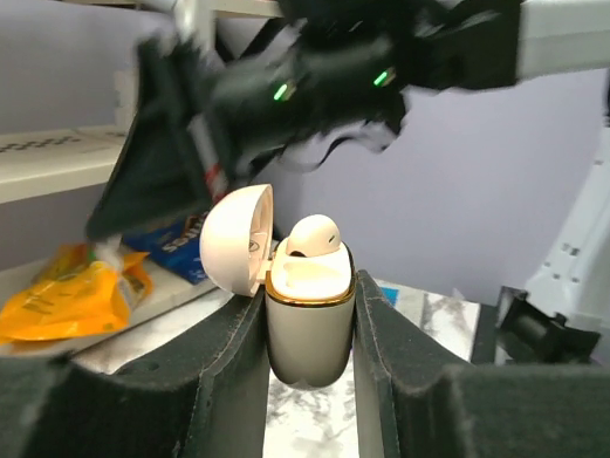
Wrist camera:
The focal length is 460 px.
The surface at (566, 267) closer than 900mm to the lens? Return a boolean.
True

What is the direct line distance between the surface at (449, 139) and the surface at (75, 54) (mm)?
637mm.

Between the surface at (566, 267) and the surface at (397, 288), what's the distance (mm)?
321mm.

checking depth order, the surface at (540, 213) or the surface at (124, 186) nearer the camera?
The surface at (124, 186).

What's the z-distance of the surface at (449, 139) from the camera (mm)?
742mm.

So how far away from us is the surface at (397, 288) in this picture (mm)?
724mm.

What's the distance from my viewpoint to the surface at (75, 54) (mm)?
779mm.

